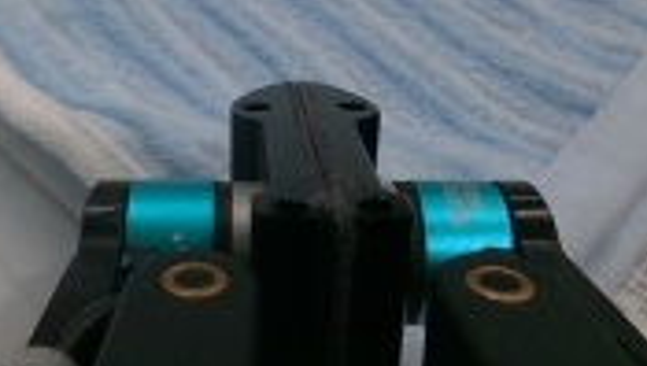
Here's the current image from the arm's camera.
Comparing the surface at x=297, y=123 with the surface at x=500, y=360, the nearer to the camera is the surface at x=500, y=360.
The z-distance from the camera to the surface at x=231, y=279 is 7.3 cm.
The surface at x=622, y=216 has a depth from the camera of 16.5 cm.
Weighing the surface at x=500, y=219 against the surface at x=334, y=97 for camera distance, the nearer is the surface at x=500, y=219.
Looking through the camera, the surface at x=530, y=9 is about 19.4 cm away.
